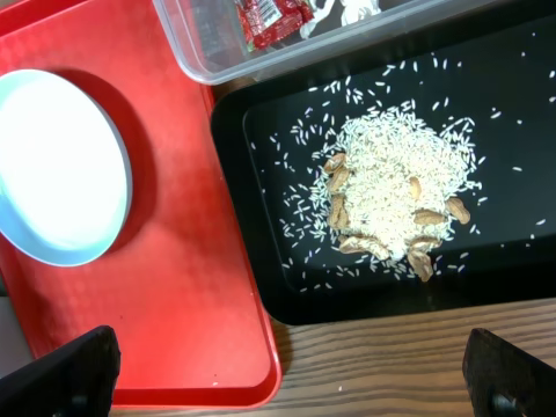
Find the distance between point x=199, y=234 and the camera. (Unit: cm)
34.8 cm.
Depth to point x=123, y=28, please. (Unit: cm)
32.0 cm.
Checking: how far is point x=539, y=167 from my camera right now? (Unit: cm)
25.5 cm.
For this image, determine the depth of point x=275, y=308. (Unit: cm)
30.9 cm.
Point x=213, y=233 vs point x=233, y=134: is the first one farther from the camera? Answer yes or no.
Yes.
